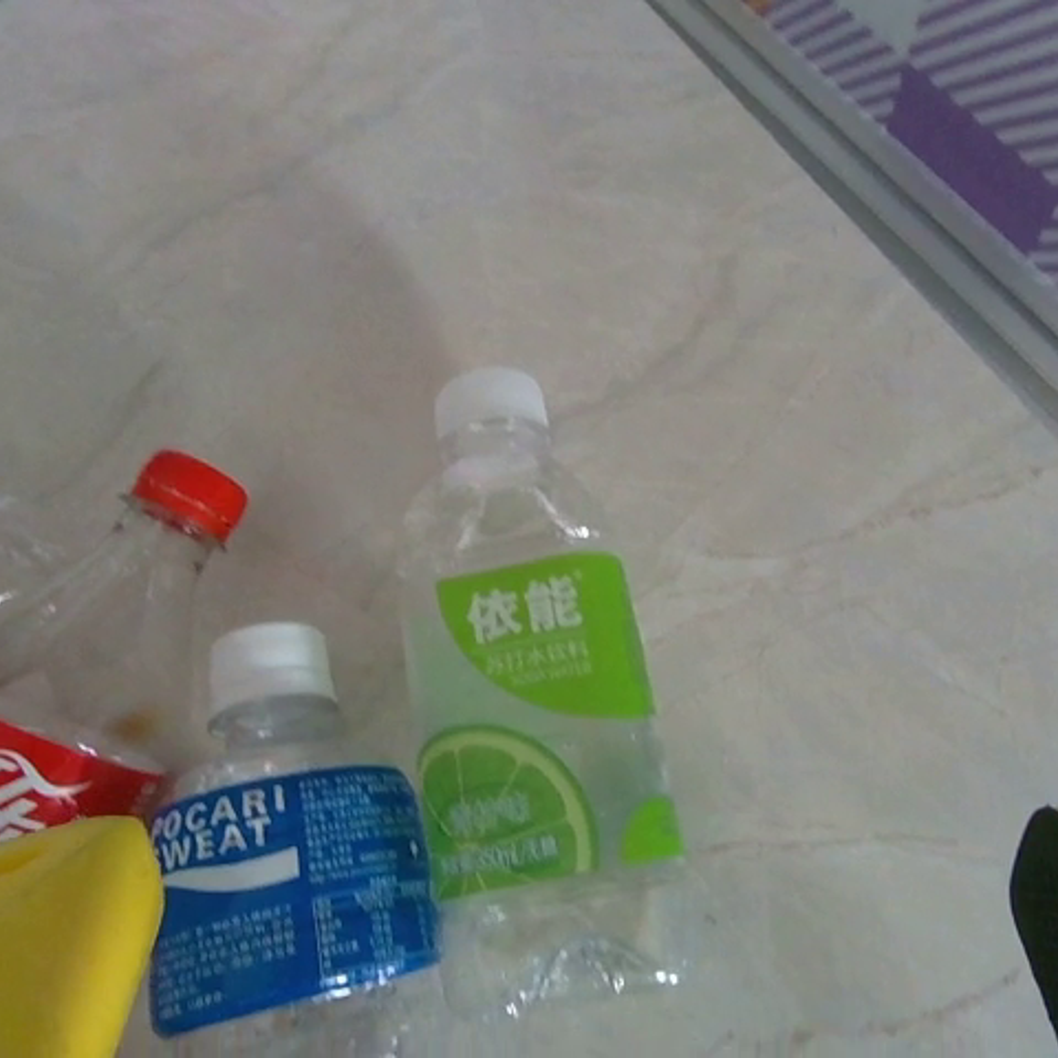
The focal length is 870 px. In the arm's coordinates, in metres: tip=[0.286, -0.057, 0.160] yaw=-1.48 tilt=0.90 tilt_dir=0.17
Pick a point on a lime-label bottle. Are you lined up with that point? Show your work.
Lime-label bottle: at (538, 728)
Spot straight below the gripper: (640, 904)
Offset right in the image ≈ -0.019 m
Offset up in the image ≈ 0.035 m
Image right, in the arm's axes = (cos(yaw), sin(yaw)) = (cos(-1.48), sin(-1.48)) = (0.091, -0.996)
Image up, in the arm's axes = (-sin(yaw), cos(yaw)) = (0.996, 0.091)
Move = offset right · image right + offset up · image up = -0.019 · (0.091, -0.996) + 0.035 · (0.996, 0.091) = (0.033, 0.022) m
New position = tip + move = (0.286, -0.057) + (0.033, 0.022) = (0.319, -0.035) m
Length of the move = √(0.033² + 0.022²) = 0.040 m
Lined up (within 0.02 m)? 0.040 ≥ 0.02, so no
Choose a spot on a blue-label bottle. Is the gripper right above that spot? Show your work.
Blue-label bottle: at (285, 882)
Spot straight below the gripper: (640, 904)
Offset right in the image ≈ -0.072 m
Offset up in the image ≈ 0.004 m
Image right, in the arm's axes = (cos(yaw), sin(yaw)) = (cos(-1.48), sin(-1.48)) = (0.091, -0.996)
Image up, in the arm's axes = (-sin(yaw), cos(yaw)) = (0.996, 0.091)
Move = offset right · image right + offset up · image up = -0.072 · (0.091, -0.996) + 0.004 · (0.996, 0.091) = (-0.003, 0.072) m
New position = tip + move = (0.286, -0.057) + (-0.003, 0.072) = (0.283, 0.015) m
Length of the move = √((-0.003)² + 0.072²) = 0.072 m
Lined up (within 0.02 m)? 0.072 ≥ 0.02, so no
